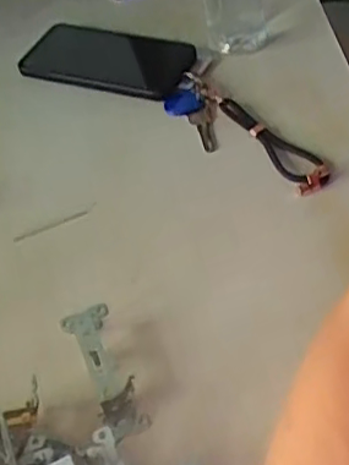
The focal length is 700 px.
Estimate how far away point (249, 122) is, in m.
0.60
